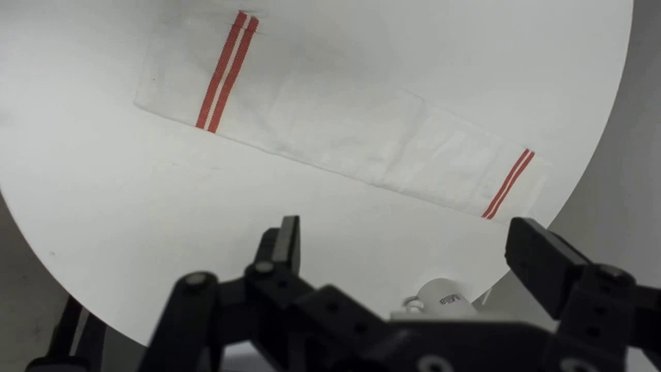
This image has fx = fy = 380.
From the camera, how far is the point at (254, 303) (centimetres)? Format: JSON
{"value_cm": 11.0}
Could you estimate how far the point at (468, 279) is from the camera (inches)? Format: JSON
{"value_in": 29.1}
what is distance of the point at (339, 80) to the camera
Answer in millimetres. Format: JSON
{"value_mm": 473}
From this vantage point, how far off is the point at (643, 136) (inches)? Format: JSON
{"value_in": 32.2}
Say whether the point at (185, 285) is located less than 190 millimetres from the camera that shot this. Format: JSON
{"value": true}
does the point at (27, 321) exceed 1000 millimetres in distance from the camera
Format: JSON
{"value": true}
